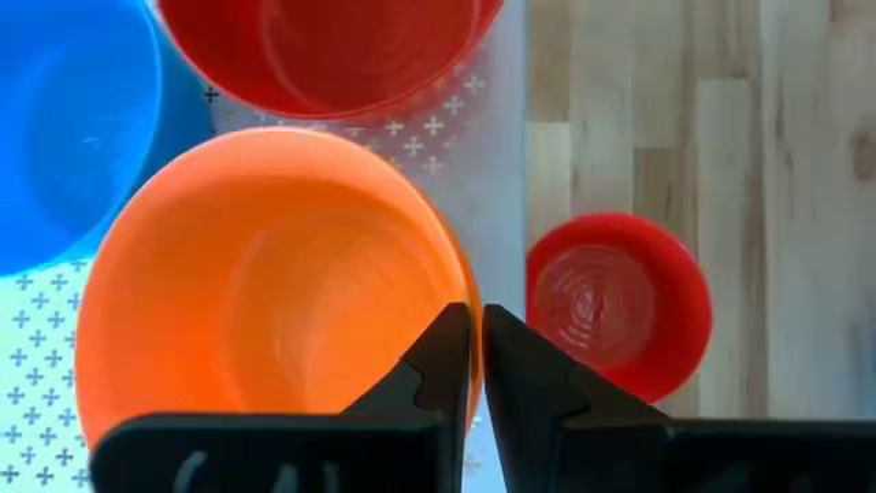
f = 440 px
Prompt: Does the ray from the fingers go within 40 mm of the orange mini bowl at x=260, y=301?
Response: No.

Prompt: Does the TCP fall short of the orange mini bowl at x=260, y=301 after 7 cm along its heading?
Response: No.

